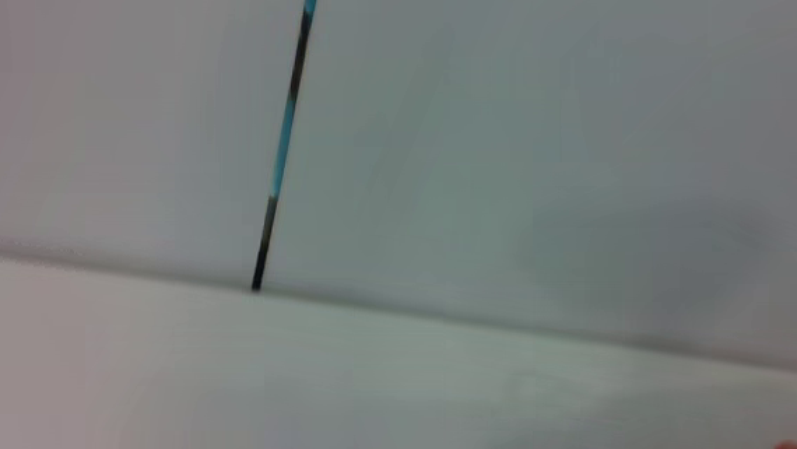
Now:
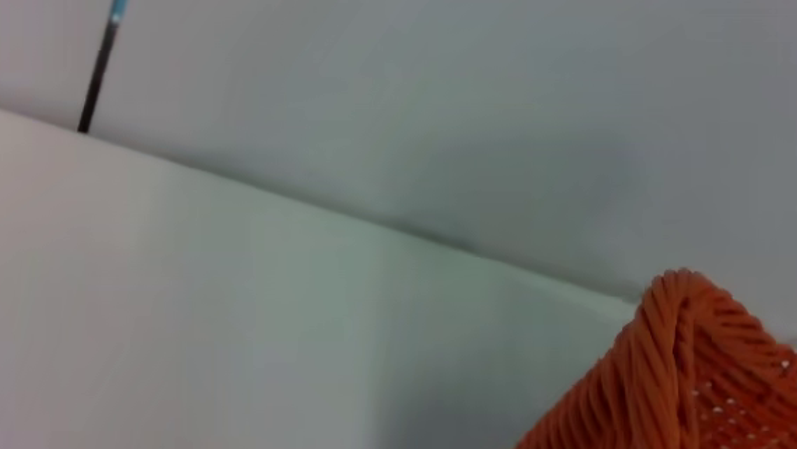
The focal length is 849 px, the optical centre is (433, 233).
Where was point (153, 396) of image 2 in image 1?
out of view
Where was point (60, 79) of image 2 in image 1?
[234, 249]
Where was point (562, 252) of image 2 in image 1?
[698, 334]
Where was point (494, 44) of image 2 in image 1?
[599, 162]
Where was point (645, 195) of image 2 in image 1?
[769, 272]
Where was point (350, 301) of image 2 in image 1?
[503, 409]
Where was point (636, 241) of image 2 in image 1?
[770, 315]
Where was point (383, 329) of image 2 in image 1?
[538, 431]
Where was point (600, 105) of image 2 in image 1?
[708, 199]
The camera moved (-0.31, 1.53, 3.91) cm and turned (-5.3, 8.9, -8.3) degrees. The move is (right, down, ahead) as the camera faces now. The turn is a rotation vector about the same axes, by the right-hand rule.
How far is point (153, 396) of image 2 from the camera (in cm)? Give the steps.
Match in image 1: out of view, so can't triangulate
Depth: about 30.9 cm
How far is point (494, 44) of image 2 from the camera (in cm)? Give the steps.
Match in image 1: (599, 162)
Lens distortion: small
With the camera's turn undone = (599, 162) rotated by (5.3, -8.9, 8.3) degrees = (481, 99)
Parallax in y = 99 - 44 = 55 px
Pixels from centre = 99 - 233 = -134 px
Depth = (focal length * move down - pixels from centre * move ahead) / parallax = (849 * 1.53 - (-134) * 3.91) / 55 = (1298.97 - (-523.94)) / 55 = 1822.91 / 55 = 33.1 cm
